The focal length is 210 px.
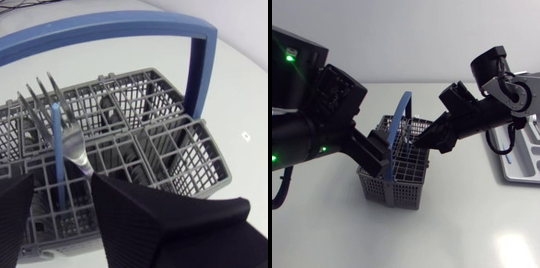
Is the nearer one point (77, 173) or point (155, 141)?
point (77, 173)

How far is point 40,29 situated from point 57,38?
0.010 meters

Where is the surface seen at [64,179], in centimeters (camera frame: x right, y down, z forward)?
(-4.6, 3.2, 13.7)

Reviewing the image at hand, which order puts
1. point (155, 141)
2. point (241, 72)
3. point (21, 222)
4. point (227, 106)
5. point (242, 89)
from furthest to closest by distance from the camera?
point (241, 72)
point (242, 89)
point (227, 106)
point (155, 141)
point (21, 222)

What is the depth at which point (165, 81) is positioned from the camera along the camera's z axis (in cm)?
21.2

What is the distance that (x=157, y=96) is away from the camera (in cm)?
20.1

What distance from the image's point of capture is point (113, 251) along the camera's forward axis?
95mm

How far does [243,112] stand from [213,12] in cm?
35.4

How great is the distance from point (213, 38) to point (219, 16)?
0.537 metres

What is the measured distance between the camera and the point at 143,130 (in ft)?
0.572

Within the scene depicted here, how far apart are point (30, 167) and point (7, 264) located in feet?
0.275

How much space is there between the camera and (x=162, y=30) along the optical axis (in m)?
0.101

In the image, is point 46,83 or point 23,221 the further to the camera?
point 46,83

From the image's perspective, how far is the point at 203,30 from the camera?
112 mm

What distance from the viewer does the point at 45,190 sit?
0.441 ft

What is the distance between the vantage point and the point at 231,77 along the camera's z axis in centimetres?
43.9

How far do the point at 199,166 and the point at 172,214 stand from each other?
0.104m

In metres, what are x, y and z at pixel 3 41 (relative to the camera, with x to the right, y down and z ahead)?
(-0.057, -0.043, 0.075)

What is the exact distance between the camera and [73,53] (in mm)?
456

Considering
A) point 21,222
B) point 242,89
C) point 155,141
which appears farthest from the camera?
point 242,89

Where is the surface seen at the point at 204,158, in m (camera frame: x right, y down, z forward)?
(0.059, 0.020, 0.167)

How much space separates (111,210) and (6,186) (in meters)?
0.052

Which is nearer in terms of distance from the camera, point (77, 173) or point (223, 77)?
point (77, 173)
